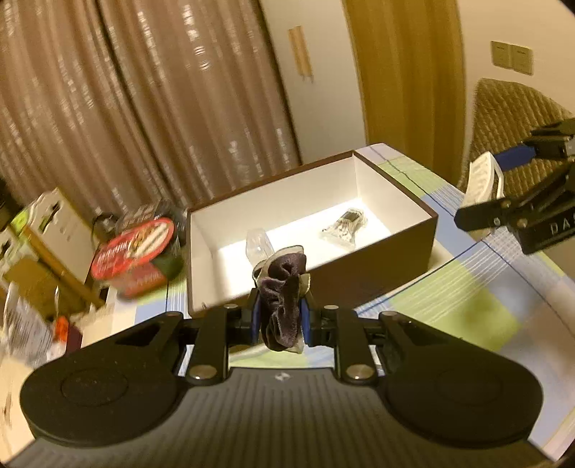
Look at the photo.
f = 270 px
Measured from the camera, the dark scrunchie at (282, 292) is 13 cm away.
Relative to the camera, the point at (72, 295) sits at a depth of 84 cm.
Depth comparison of the point at (199, 9) and the point at (491, 102): the farther is the point at (199, 9).
Of the point at (309, 314) and the point at (243, 32), the camera is closer to the point at (309, 314).
The distance between the camera and the point at (220, 40) comes out to 111 cm.
